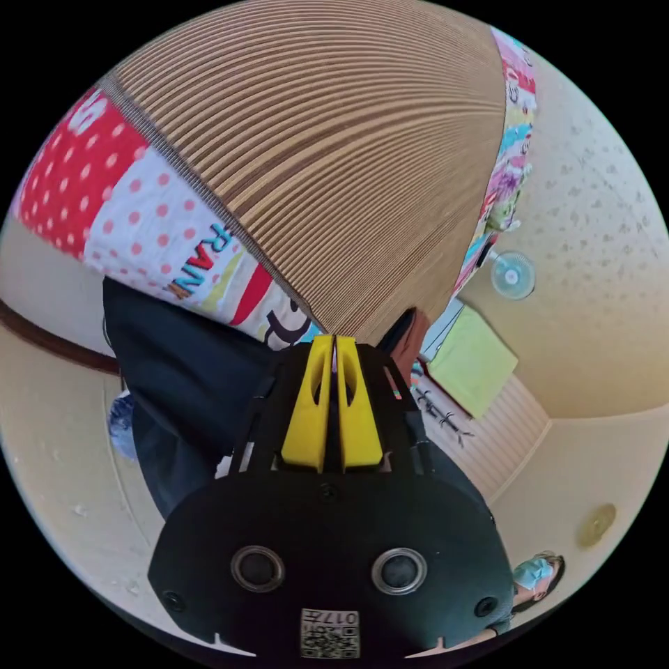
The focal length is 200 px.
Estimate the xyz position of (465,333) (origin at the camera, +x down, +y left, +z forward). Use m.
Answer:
(-0.075, -1.340, 1.834)

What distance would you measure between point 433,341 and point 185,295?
2070 mm

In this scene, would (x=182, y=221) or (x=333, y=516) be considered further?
(x=182, y=221)

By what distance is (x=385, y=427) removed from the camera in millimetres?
71

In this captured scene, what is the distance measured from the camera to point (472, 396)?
1.77 meters

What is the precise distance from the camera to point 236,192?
0.12 m

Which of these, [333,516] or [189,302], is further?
[189,302]

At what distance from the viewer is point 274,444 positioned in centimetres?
6.4

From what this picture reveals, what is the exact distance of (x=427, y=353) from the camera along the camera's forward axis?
1.89 meters

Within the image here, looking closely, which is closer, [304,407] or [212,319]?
[304,407]

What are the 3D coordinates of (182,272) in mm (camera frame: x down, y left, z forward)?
(-56, 129, 126)

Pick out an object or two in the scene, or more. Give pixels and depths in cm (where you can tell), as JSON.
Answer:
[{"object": "person", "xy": [536, 575]}, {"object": "brown pants", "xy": [416, 331]}, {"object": "green panel", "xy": [474, 362], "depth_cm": 179.2}, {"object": "fan", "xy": [512, 275]}]

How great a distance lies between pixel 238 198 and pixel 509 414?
111.02 inches

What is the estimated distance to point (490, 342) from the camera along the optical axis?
5.766ft

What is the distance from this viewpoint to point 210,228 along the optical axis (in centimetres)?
12.2

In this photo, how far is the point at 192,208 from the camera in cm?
10.0

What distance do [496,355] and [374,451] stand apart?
2.39 metres

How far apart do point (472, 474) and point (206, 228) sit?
111.43 inches
